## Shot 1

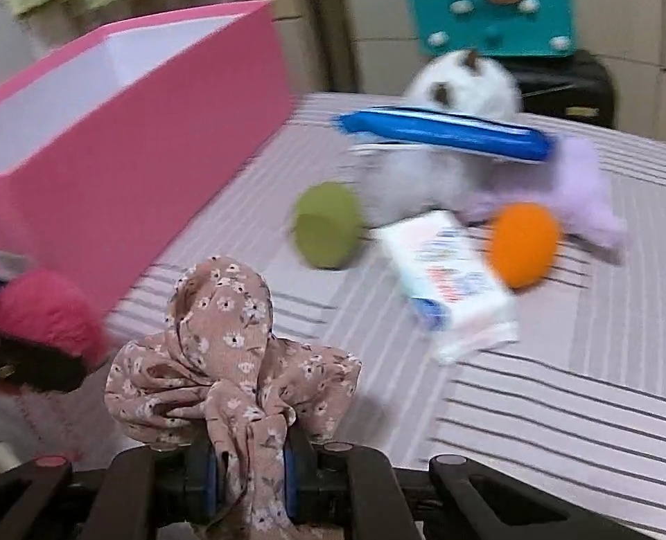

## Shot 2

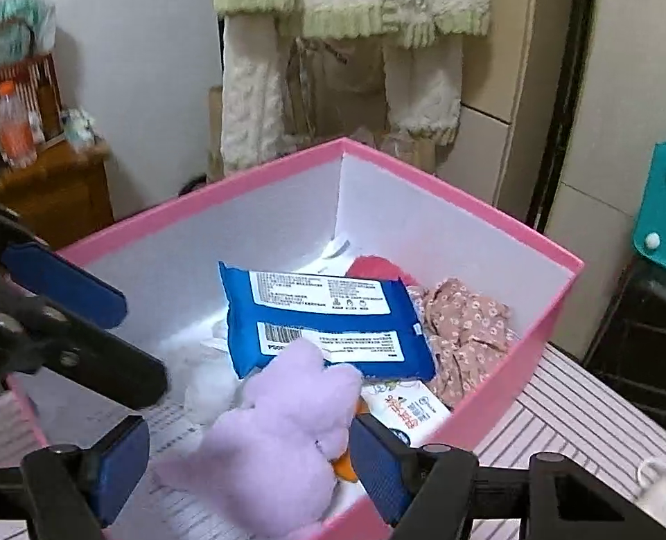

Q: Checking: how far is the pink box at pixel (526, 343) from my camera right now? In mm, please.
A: It's roughly 244 mm from the lens.
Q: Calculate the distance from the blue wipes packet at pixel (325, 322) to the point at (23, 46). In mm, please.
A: They're about 1052 mm apart.
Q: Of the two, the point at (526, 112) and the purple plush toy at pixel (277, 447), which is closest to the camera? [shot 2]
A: The purple plush toy at pixel (277, 447) is closer.
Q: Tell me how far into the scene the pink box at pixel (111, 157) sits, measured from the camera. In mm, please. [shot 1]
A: It's roughly 260 mm from the lens.
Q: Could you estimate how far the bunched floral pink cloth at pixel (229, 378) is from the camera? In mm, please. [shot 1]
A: 126 mm or so.
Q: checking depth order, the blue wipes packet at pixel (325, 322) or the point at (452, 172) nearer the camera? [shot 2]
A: The blue wipes packet at pixel (325, 322), by the look of it.
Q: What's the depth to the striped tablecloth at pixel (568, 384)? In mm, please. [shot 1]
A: The camera is 217 mm from the striped tablecloth at pixel (568, 384).
